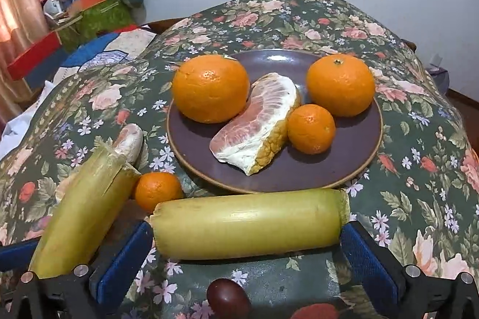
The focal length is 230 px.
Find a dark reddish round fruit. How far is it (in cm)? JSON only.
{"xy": [228, 301], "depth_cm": 9.3}
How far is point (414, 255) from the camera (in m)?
0.111
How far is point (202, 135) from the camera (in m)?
0.187
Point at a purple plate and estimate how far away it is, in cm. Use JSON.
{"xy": [293, 170], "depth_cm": 16.1}
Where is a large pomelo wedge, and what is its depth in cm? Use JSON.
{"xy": [252, 138], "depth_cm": 16.1}
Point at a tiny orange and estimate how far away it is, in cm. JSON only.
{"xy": [309, 125], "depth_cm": 14.8}
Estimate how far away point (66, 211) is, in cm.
9.8
